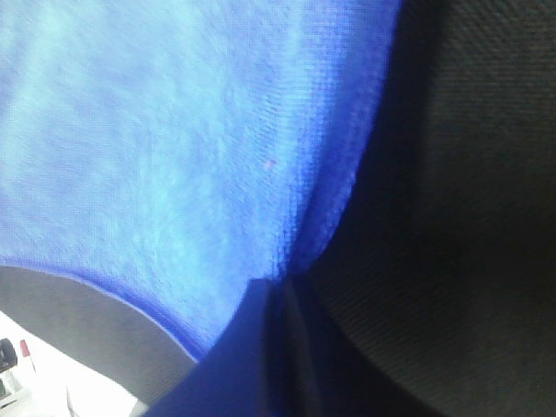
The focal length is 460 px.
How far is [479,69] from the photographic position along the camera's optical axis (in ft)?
0.358

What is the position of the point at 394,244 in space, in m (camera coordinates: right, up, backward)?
(0.035, -0.011, -0.138)

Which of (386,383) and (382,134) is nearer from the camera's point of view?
(386,383)

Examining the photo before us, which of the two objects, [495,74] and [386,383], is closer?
[386,383]

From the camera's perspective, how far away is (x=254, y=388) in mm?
71

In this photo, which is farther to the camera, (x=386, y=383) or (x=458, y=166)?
(x=458, y=166)

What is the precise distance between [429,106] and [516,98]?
0.021 m

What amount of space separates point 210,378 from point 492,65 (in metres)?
0.091

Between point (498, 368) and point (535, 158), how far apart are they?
0.061 m

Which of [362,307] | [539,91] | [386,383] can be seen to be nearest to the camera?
[386,383]

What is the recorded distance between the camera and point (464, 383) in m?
0.139

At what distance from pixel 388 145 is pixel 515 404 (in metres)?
0.080

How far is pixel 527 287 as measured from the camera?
12.0 cm

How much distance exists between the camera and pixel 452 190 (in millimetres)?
123

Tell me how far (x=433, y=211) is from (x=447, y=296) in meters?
0.025

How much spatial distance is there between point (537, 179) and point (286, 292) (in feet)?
0.213

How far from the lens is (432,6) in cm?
11.3

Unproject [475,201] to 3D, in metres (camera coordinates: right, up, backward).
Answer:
(0.051, 0.002, -0.121)

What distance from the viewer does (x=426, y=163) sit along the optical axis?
12.5 centimetres

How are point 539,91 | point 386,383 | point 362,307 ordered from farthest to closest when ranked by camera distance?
point 362,307
point 539,91
point 386,383

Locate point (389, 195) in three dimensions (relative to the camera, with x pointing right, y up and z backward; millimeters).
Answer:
(32, 4, -135)

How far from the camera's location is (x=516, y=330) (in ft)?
0.410

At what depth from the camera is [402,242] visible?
0.137 meters
